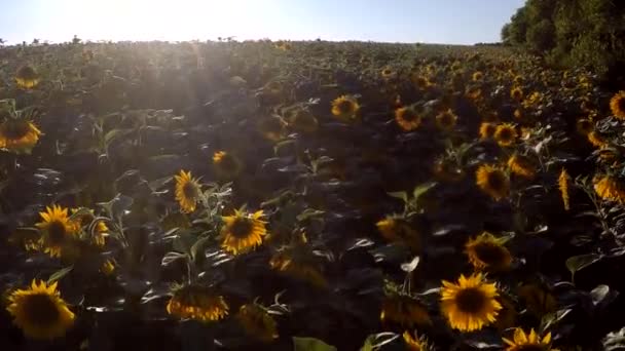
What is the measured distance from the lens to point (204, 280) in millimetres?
2742

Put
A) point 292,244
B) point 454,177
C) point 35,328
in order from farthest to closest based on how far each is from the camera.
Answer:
point 454,177 > point 292,244 > point 35,328

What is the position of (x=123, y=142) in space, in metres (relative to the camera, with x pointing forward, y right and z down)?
(5.08, -1.36, -0.24)

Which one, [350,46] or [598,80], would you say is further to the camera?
[350,46]

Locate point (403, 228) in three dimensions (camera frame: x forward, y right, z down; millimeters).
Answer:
(3283, 422, 246)

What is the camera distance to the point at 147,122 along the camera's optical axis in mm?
5715

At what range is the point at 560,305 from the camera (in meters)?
3.07

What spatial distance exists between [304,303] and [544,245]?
4.49 feet

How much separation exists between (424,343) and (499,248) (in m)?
0.95

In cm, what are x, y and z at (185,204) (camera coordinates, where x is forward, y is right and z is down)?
(356, -64, 15)

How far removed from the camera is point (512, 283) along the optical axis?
3211 millimetres

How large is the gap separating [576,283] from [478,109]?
4.07 meters

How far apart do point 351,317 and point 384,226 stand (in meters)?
0.45

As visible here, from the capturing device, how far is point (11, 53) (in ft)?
42.3

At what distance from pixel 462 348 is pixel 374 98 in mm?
5510

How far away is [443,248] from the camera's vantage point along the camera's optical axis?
365 cm

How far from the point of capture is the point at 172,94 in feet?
25.2

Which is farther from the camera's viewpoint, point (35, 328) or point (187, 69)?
point (187, 69)

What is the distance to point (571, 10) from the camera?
14.8 meters

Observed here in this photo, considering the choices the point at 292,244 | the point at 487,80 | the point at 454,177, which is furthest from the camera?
the point at 487,80

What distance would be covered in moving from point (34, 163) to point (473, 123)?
15.4 ft

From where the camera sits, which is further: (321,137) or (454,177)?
(321,137)

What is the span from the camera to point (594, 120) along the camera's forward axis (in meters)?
6.88
